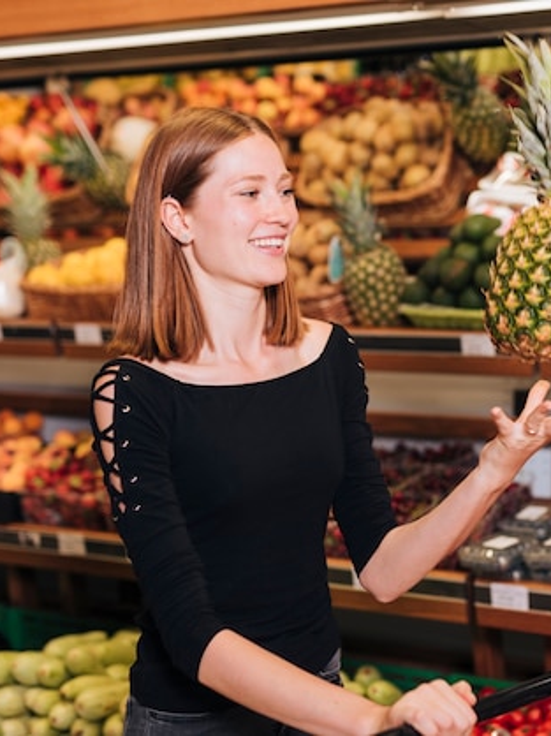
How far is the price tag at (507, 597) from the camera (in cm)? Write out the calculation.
Edges: (489, 594), (529, 598)
Real size ≈ 9.7 cm
Size in pixels = √((529 - 489)² + (598 - 594)²) = 40 px
Focal length ≈ 1170 px
Depth = focal length × real size / size in pixels = 1170 × 9.7 / 40 = 283.7 cm
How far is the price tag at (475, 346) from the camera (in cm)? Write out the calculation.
Edges: (459, 346), (494, 346)
Real size ≈ 8.6 cm
Size in pixels = 494 - 459 = 35 px
Depth = focal length × real size / size in pixels = 1170 × 8.6 / 35 = 287.5 cm
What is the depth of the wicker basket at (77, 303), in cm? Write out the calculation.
Edges: (25, 302), (115, 307)
Real size ≈ 27.4 cm
Size in pixels = √((115 - 25)² + (307 - 302)²) = 90 px
Depth = focal length × real size / size in pixels = 1170 × 27.4 / 90 = 356.2 cm
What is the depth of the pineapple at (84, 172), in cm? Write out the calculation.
Edges: (50, 151), (125, 189)
Real size ≈ 28.2 cm
Size in pixels = √((125 - 50)² + (189 - 151)²) = 84 px
Depth = focal length × real size / size in pixels = 1170 × 28.2 / 84 = 392.8 cm
